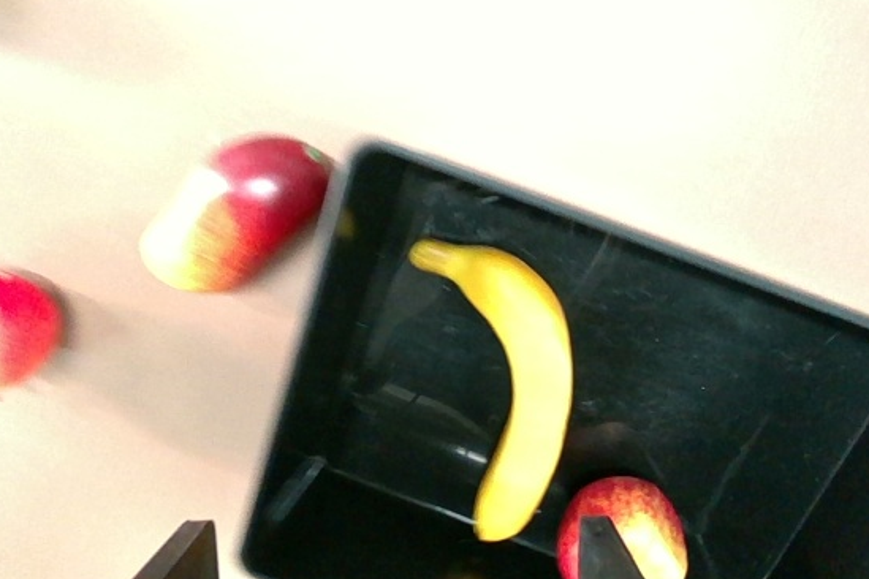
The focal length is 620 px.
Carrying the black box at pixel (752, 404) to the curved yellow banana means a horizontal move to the left in the frame.
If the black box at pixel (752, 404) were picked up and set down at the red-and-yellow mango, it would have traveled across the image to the left.
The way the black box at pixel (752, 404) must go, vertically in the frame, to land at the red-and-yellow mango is up.
